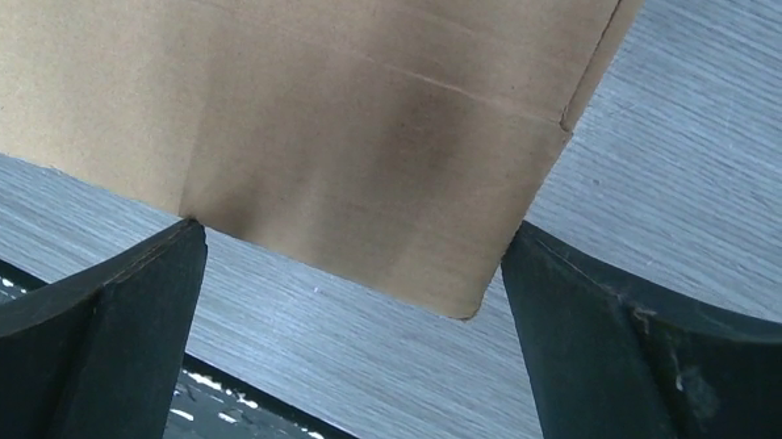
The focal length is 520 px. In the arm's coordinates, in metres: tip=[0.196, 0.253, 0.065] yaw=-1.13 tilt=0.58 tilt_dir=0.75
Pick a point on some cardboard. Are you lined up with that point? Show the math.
Cardboard: at (333, 51)
Where the gripper would land: (346, 225)
Gap right in the image: about 0.001 m
Gap up in the image: about 0.051 m
Image right, in the arm's axes = (cos(yaw), sin(yaw)) = (cos(-1.13), sin(-1.13)) = (0.427, -0.904)
Image up, in the arm's axes = (-sin(yaw), cos(yaw)) = (0.904, 0.427)
Move = gap right * image right + gap up * image up = 0.001 * (0.427, -0.904) + 0.051 * (0.904, 0.427) = (0.047, 0.021) m
New position = tip + move = (0.196, 0.253) + (0.047, 0.021) = (0.243, 0.274) m
Distance to move = sqrt(0.047^2 + 0.021^2) = 0.051 m
Lined up (within 0.02 m)? 0.051 >= 0.02, so no
